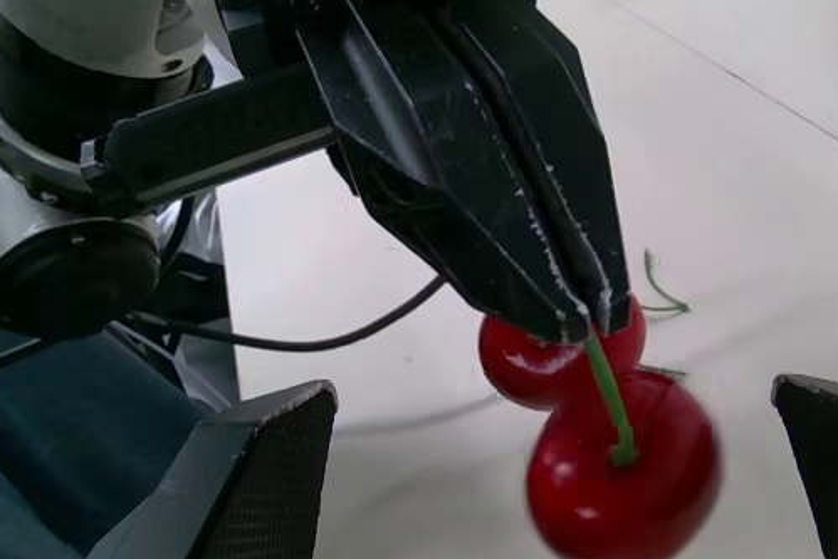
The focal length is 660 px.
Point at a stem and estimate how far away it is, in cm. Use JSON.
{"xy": [625, 454], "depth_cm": 9.5}
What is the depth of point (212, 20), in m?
0.111
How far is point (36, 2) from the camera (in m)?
0.178
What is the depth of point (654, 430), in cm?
9.7
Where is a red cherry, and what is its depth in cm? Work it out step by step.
Pixel: (615, 521)
Endpoints: (550, 547), (696, 401)
Span in pixels = sqrt((696 - 550)^2 + (547 - 401)^2) = 206 px
Real span: about 3.2 cm
Depth = focal length * real span / span in pixels = 660 * 3.2 / 206 = 10.3 cm
